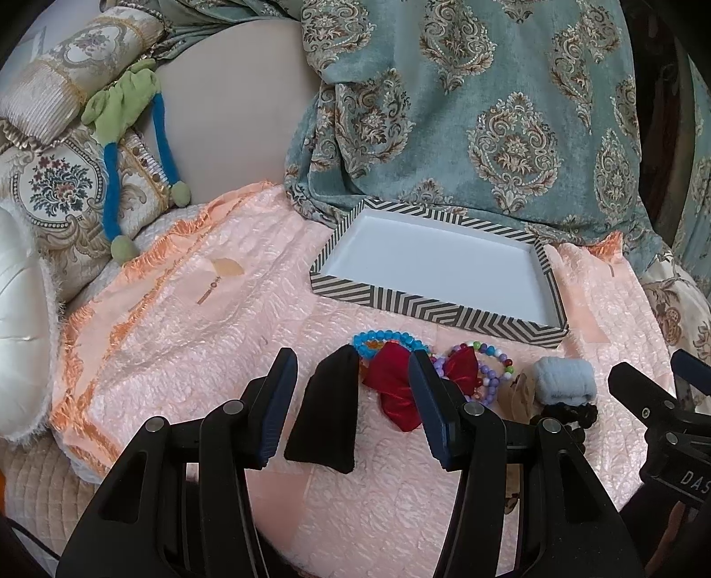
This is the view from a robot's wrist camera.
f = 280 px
the light blue scrunchie at [565, 381] depth value (cm) = 20.0
the shallow striped box at [427, 307] distance from lens (cm) = 30.1
true distance the light blue scrunchie at [565, 381] to the shallow striped box at [427, 307] (cm) = 17.5
Distance (the teal patterned blanket at [480, 110], the red bow at [393, 385]) (cm) = 52.9
the teal patterned blanket at [480, 110] depth from viewpoint (cm) = 42.5
estimated depth of the red bow at [393, 385] (cm) = 22.8
camera-to-surface at [257, 196] distance (cm) = 54.1
